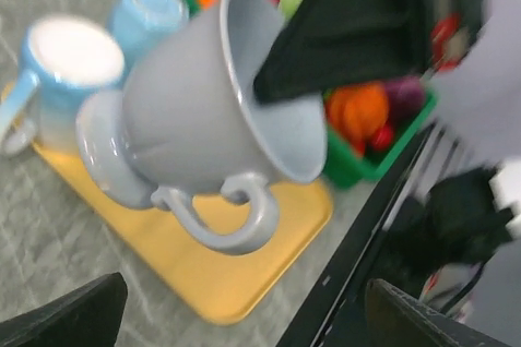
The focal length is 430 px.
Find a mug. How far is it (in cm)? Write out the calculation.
Position in the image: (71, 59)
Endpoints: (40, 141), (89, 21)
Apparent span = sqrt((89 - 40)^2 + (141 - 21)^2) = 130 px
True span: about 11.1 cm
Distance = focal length * true span / apparent span = 430 * 11.1 / 130 = 36.7 cm
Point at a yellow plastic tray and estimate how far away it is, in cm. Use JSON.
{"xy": [222, 287], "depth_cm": 40.9}
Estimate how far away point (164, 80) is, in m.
0.17
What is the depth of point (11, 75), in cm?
41.1
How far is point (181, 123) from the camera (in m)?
0.16
